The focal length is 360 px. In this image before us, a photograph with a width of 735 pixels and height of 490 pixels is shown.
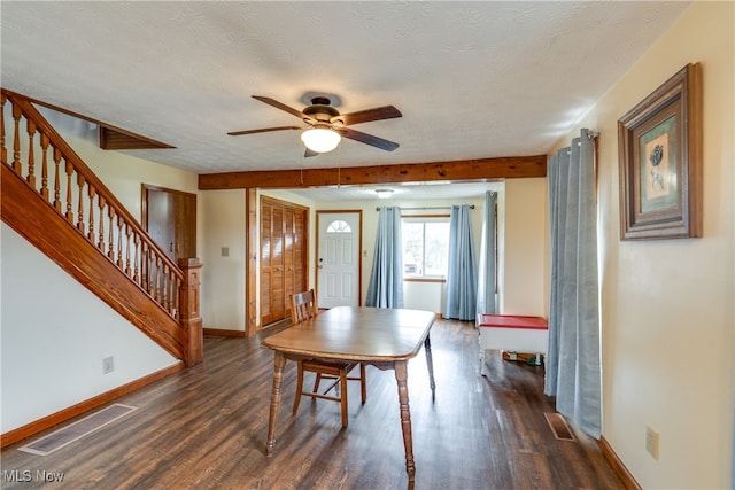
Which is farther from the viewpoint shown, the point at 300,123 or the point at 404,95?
the point at 300,123

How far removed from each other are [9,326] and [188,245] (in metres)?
2.46

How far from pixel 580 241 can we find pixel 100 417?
3.52 meters

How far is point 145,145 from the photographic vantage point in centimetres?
348

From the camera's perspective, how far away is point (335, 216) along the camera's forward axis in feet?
22.1

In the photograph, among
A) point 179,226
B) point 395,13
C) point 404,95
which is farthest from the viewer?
point 179,226

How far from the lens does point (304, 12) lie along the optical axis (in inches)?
56.1

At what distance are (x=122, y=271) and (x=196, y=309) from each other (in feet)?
2.98

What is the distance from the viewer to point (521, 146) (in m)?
3.39

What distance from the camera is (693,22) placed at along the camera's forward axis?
139 cm

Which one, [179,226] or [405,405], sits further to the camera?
[179,226]

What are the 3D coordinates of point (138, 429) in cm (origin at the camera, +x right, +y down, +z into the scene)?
(-155, 125, 241)

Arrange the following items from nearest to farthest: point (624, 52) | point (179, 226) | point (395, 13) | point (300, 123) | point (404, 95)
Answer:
1. point (395, 13)
2. point (624, 52)
3. point (404, 95)
4. point (300, 123)
5. point (179, 226)

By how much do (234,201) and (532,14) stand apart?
13.6 ft

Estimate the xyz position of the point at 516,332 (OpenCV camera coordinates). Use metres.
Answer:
(1.39, 0.81, 3.33)

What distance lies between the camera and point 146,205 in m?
3.98

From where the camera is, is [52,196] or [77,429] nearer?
[77,429]

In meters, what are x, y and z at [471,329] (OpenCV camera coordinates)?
(1.57, 1.28, 5.38)

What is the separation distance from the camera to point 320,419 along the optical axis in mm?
2582

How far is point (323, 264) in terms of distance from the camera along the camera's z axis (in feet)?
22.4

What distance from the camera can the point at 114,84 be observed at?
6.98 feet

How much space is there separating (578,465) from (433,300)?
168 inches

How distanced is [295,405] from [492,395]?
5.34 feet
